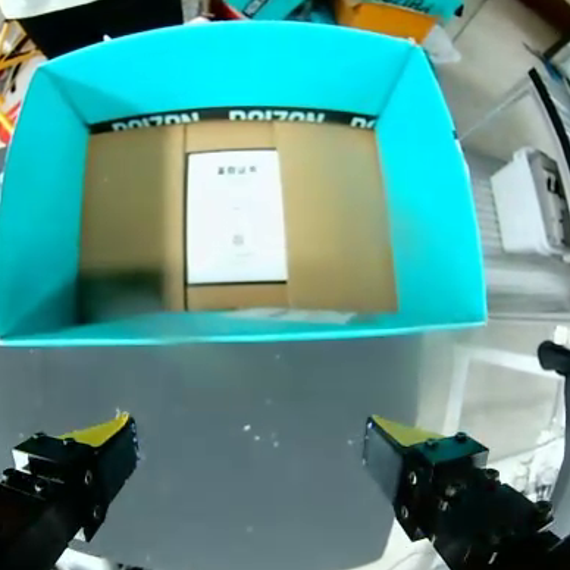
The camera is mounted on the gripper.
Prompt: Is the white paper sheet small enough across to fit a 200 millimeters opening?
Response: yep

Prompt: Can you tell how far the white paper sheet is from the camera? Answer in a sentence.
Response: From the viewpoint of this photo, the white paper sheet is 345 millimeters away.

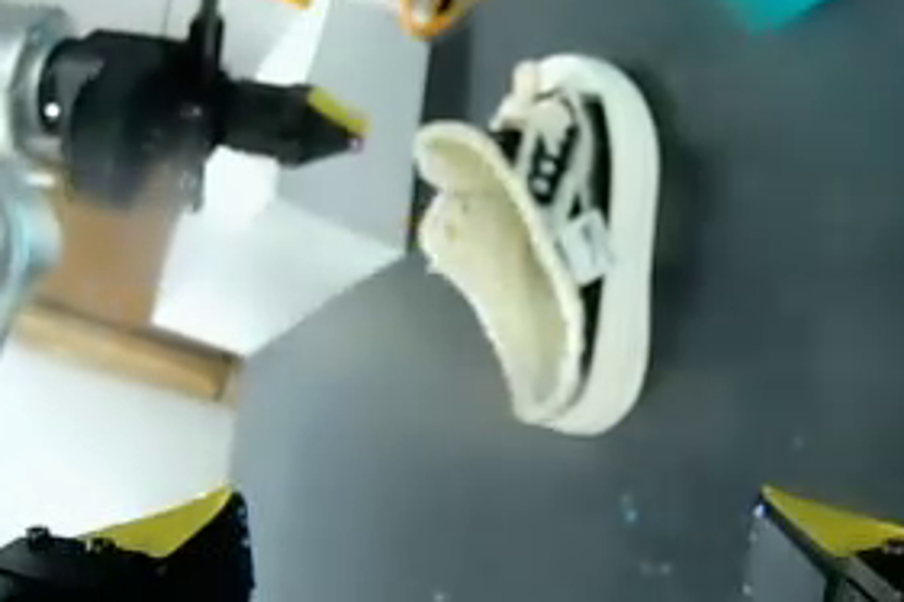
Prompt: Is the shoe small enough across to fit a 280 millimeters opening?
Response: yep

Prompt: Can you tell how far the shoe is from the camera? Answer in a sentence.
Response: From the viewpoint of this photo, the shoe is 366 millimeters away.

